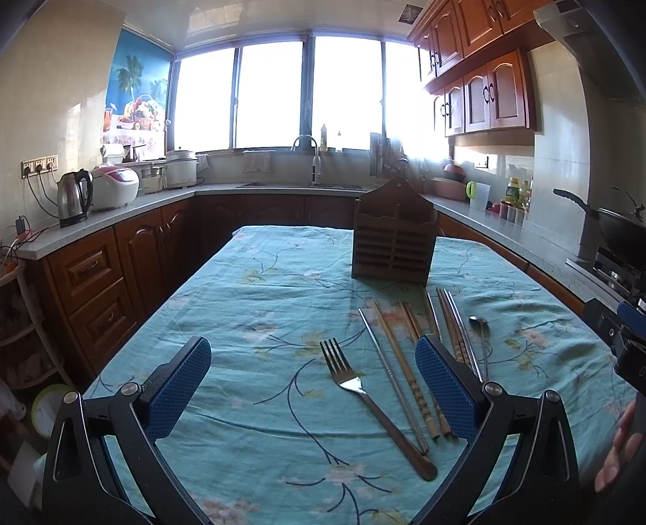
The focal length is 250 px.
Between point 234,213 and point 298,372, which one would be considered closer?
point 298,372

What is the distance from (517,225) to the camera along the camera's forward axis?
0.848 meters

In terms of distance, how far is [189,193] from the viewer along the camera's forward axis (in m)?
1.331

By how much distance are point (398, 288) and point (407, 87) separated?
2.156 m

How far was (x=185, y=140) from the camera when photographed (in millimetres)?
1949

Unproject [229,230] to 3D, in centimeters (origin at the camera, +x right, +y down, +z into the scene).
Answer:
(-50.7, -21.7, 149.0)

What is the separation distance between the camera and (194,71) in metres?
1.672

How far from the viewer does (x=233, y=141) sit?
1945 millimetres

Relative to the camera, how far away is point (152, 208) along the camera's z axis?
102.4cm

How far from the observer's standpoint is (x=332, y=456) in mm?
146

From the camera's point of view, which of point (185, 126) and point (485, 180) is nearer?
point (485, 180)

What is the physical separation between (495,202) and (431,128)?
0.820 meters

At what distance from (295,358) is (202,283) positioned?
229mm

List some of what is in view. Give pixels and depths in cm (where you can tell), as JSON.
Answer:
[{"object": "sink tap", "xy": [315, 162], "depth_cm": 169.0}, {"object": "kettle", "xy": [75, 198]}, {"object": "metal fork", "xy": [355, 387], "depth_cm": 21.4}, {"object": "teal floral cloth", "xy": [262, 307], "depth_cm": 34.1}, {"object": "rice cooker", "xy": [115, 186], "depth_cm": 84.3}, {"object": "wooden slatted utensil holder", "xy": [394, 238], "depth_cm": 40.1}]

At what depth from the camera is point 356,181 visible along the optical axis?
1783mm

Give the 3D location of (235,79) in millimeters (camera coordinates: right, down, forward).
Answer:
(-677, -1677, 1722)

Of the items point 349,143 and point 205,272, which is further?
point 349,143

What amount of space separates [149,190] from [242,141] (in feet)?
3.088
